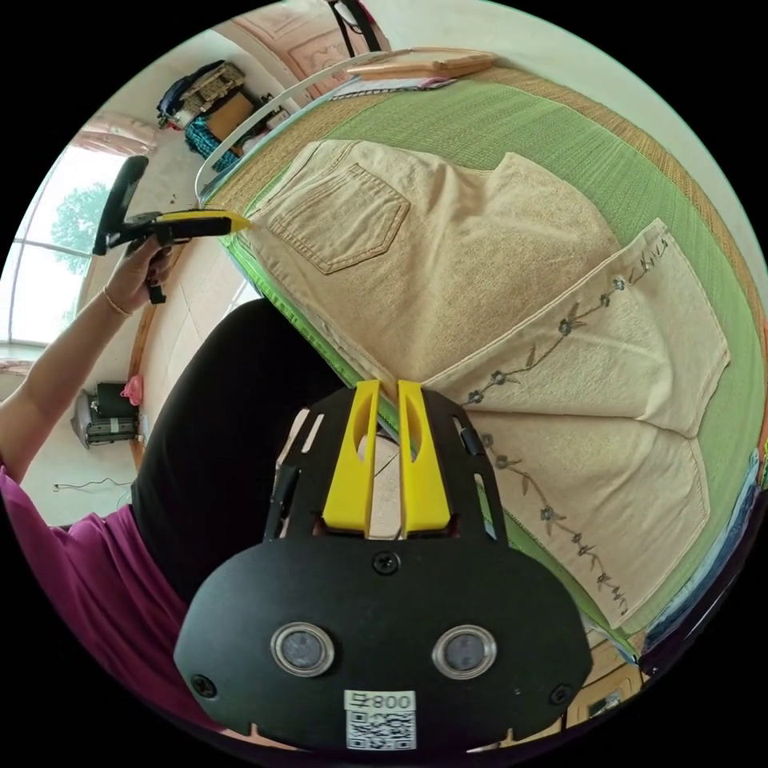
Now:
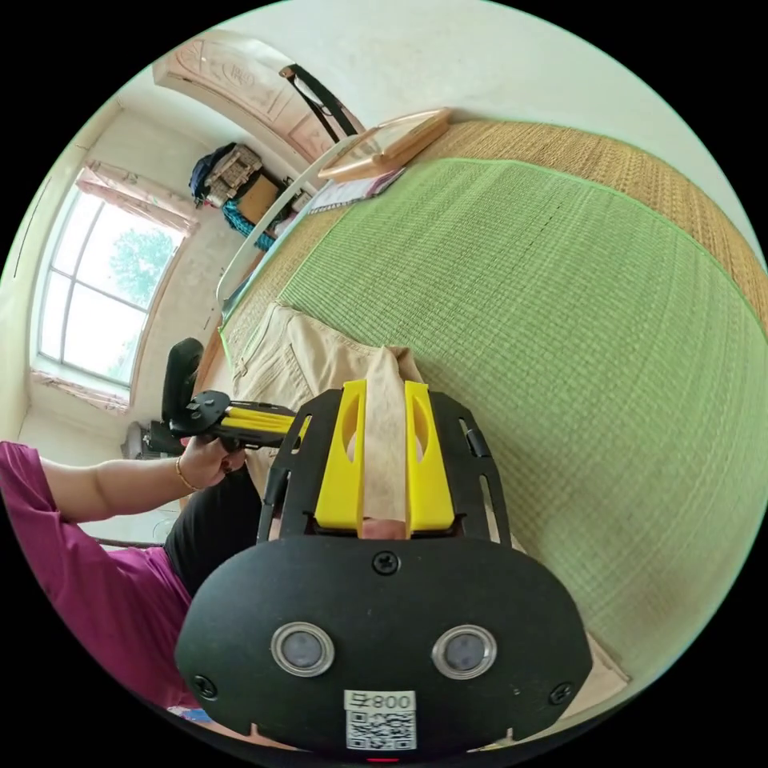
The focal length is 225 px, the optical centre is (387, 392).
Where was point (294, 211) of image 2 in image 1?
[270, 126]
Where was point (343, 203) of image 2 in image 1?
[384, 90]
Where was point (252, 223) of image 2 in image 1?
[219, 140]
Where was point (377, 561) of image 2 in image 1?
on the gripper
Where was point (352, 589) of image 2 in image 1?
on the gripper
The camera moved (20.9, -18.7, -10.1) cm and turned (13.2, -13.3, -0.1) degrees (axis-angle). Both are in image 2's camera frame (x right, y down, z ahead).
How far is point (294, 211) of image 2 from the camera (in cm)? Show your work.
Same point in image 1: (270, 126)
Lens distortion: too large to triangulate
Estimated depth ≈ 169.0 cm
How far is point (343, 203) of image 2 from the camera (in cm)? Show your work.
Same point in image 1: (384, 90)
Lens distortion: too large to triangulate
Estimated depth ≈ 54.3 cm
